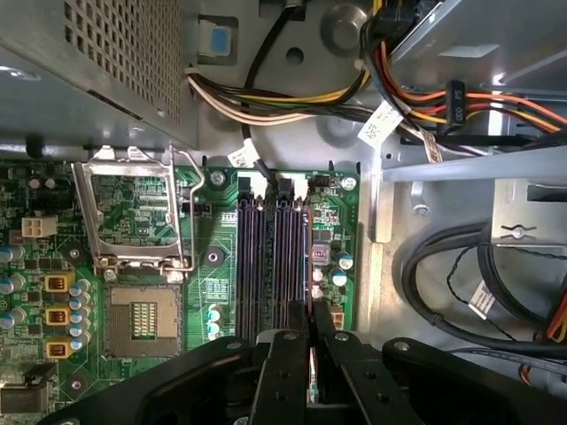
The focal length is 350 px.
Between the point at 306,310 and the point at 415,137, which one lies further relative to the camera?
the point at 415,137

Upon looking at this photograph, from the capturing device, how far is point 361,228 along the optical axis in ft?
0.682

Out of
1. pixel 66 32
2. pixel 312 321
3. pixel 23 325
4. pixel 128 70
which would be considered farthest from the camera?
pixel 23 325

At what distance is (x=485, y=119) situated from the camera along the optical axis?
20.2 centimetres

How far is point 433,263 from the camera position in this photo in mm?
220

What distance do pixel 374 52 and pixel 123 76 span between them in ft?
0.339

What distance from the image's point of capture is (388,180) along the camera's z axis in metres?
0.192

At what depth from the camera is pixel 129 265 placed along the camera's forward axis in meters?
0.186

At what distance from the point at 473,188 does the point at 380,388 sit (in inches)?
6.67

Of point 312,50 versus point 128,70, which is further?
point 312,50

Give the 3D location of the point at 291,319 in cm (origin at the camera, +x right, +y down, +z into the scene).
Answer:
(0.3, 4.2, 14.5)

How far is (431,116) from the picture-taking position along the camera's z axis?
0.554 feet

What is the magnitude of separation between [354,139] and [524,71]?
0.085m

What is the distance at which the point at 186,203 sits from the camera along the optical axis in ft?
0.594

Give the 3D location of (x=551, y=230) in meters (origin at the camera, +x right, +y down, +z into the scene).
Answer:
(0.124, 0.006, 0.161)

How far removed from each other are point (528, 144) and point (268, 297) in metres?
0.165

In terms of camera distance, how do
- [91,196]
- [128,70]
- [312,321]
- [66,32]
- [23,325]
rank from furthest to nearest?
[23,325], [91,196], [312,321], [128,70], [66,32]

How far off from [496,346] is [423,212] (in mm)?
87

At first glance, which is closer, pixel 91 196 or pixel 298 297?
pixel 91 196

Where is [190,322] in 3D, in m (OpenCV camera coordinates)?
(-0.053, 0.060, 0.197)

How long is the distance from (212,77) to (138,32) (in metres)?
0.094

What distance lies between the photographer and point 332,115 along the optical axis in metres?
0.192

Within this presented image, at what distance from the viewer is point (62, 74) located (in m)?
0.064
